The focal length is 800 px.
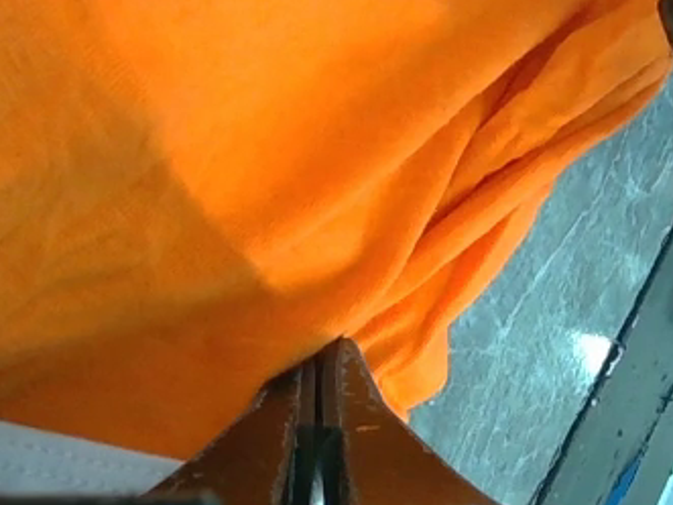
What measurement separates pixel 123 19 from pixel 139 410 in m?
0.055

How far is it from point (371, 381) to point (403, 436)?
0.024 metres

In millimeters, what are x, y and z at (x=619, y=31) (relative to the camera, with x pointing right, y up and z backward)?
(59, 46, -167)

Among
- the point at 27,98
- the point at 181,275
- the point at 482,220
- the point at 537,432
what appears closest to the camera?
the point at 27,98

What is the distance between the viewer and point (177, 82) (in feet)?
0.349

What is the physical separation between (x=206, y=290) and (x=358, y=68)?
0.154 ft

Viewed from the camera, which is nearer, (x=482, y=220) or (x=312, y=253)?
(x=312, y=253)

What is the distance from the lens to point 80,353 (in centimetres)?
10.9

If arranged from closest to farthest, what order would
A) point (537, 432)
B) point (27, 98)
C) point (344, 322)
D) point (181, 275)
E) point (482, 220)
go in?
point (27, 98), point (181, 275), point (344, 322), point (482, 220), point (537, 432)

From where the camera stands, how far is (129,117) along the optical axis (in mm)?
102

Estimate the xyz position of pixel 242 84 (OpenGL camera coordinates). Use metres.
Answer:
(-0.014, 0.025, -0.117)

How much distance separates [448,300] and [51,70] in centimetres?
9.5

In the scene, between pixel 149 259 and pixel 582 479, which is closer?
pixel 149 259

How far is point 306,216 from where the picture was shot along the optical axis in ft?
0.416

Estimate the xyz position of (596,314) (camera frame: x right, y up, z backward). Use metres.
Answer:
(0.088, -0.021, -0.269)

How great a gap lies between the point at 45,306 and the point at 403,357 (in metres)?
0.078

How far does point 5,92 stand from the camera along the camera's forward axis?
0.090 m

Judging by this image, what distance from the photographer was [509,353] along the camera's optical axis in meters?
0.226

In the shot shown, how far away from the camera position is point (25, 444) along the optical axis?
0.348ft

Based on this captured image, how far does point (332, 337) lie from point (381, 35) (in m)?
0.052

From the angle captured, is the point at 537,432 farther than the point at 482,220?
Yes

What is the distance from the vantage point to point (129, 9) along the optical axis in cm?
9.8

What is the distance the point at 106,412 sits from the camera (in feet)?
0.372
